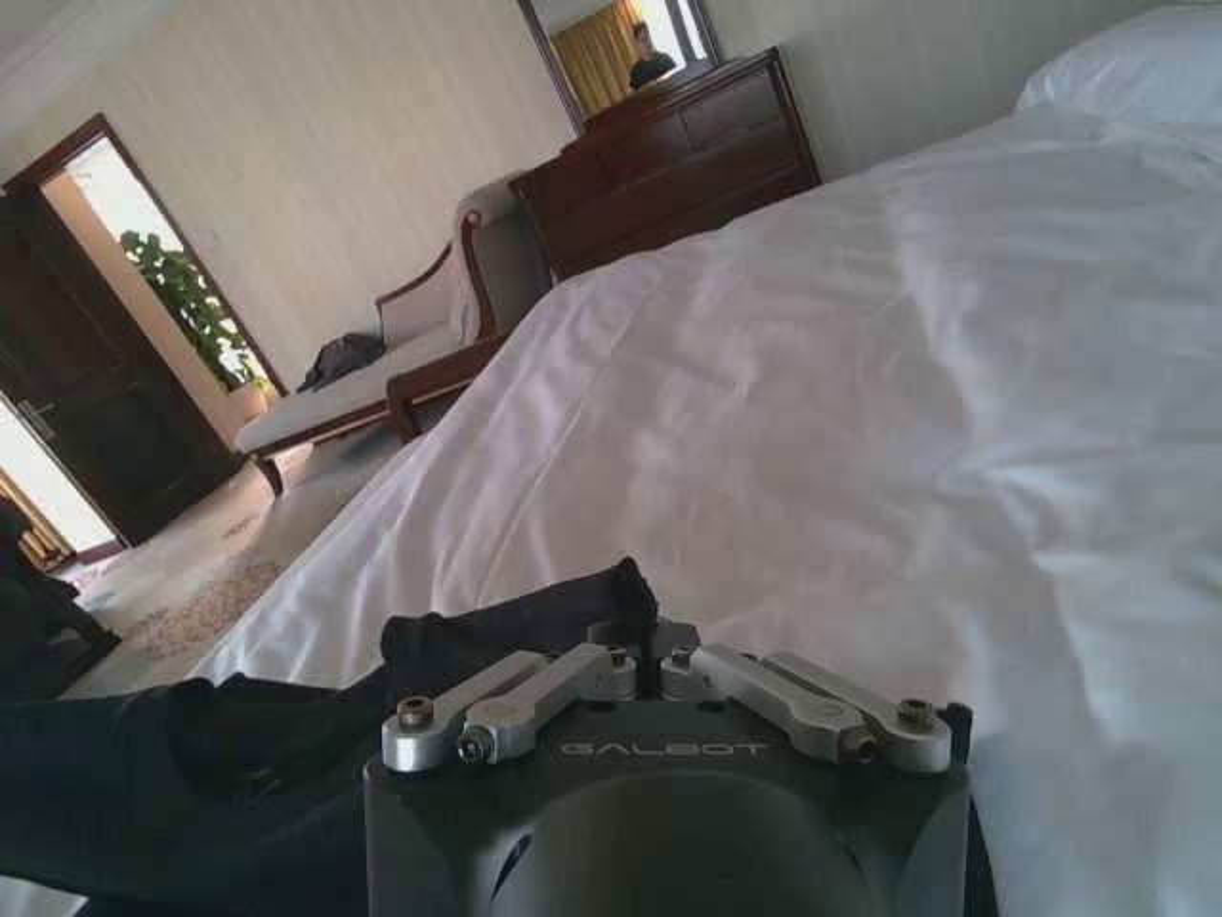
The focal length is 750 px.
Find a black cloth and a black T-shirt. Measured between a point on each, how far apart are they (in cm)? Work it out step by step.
Black cloth: at (346, 354), depth ≈ 387.9 cm
Black T-shirt: at (659, 65), depth ≈ 316.2 cm
Gap in the image plane ≈ 193.5 cm
Depth gap = 387.9 - 316.2 = 71.7 cm
Total distance = √(gap in the image plane² + depth gap²) = √(193.5² + 71.7²) = 206.4 cm
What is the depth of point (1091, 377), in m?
0.50
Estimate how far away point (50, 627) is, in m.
3.01
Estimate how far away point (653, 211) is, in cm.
303.6
